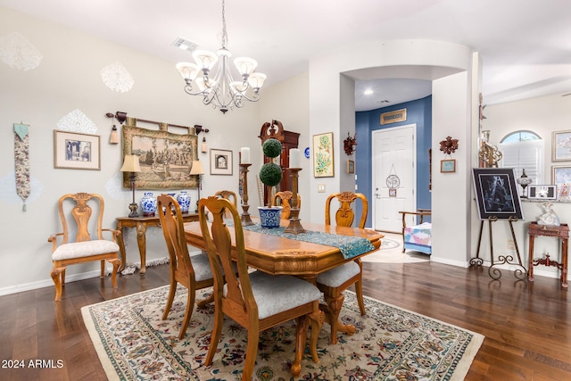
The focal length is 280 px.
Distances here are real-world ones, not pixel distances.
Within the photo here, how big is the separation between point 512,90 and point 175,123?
6.08 meters

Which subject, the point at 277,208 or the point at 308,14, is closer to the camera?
the point at 277,208

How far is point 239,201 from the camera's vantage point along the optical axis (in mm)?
4773

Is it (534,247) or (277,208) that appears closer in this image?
(277,208)

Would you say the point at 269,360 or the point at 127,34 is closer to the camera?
the point at 269,360

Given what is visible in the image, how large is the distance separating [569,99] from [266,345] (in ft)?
23.3

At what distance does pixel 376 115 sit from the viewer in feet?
21.3

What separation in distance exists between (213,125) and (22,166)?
2.40 meters

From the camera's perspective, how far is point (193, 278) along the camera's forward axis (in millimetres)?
1968

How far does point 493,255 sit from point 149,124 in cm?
491

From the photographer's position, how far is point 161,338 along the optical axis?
1952mm

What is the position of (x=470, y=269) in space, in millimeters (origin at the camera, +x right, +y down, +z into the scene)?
(2346, 1006, 3537)

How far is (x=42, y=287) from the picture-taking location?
300 cm

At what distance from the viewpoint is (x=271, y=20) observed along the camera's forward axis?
3.03 meters

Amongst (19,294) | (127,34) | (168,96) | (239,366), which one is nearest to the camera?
(239,366)

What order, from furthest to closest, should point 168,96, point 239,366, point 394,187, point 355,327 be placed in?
point 394,187, point 168,96, point 355,327, point 239,366

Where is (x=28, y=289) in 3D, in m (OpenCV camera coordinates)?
(-2.70, 1.04, 2.94)

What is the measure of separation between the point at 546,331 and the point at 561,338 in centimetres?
10

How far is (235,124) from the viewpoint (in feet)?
15.8

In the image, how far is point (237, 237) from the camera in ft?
4.30

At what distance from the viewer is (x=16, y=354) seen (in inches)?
69.7

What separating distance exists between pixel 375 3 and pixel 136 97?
3087mm

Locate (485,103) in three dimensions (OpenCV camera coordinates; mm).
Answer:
(4292, -1874, 5980)
